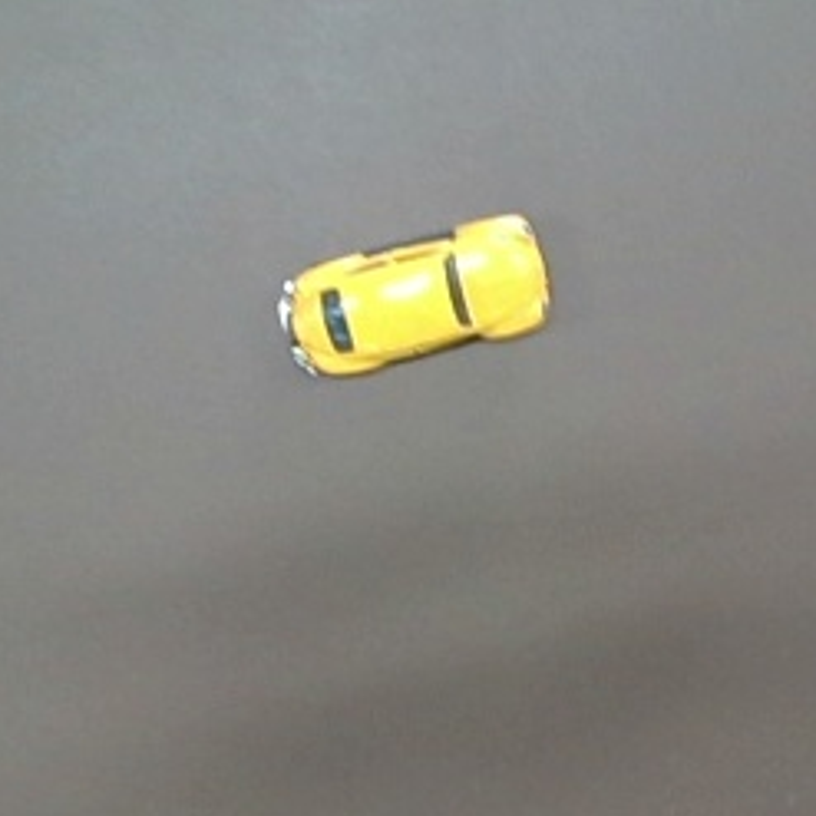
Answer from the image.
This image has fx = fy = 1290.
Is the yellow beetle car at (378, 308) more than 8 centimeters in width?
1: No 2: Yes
1

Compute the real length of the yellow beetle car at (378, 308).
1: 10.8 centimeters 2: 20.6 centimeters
1

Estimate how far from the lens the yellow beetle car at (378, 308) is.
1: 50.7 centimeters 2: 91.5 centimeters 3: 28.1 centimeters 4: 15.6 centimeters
1

